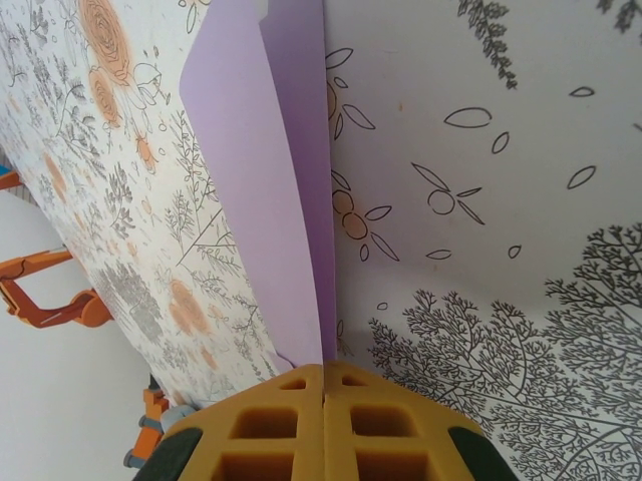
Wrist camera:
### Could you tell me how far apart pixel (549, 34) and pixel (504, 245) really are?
Just about 0.04 metres.

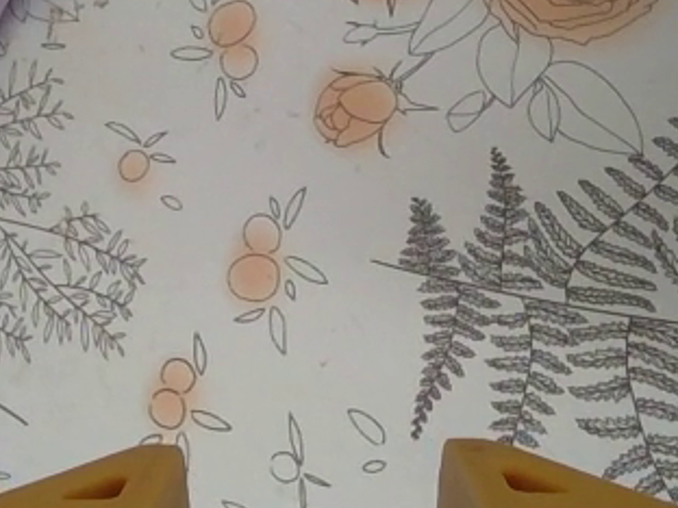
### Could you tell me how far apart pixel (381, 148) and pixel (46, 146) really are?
Just about 0.09 metres.

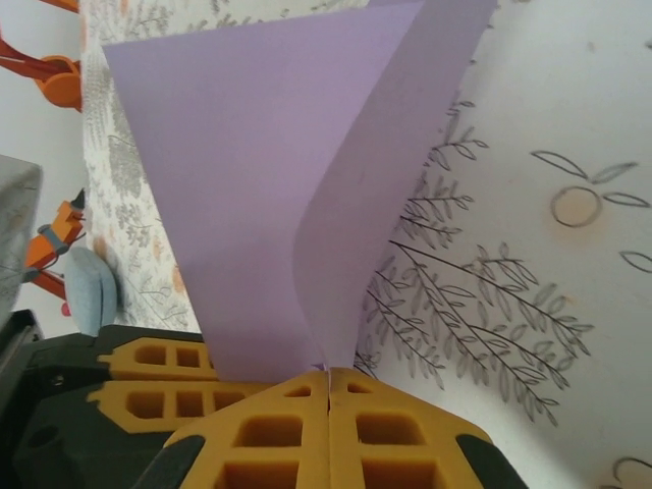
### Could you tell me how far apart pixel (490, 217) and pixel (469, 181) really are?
Just about 0.01 metres.

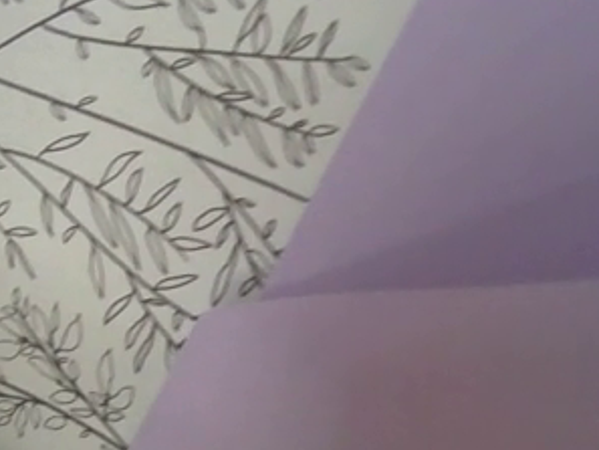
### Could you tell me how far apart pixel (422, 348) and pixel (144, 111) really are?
Just about 0.05 metres.

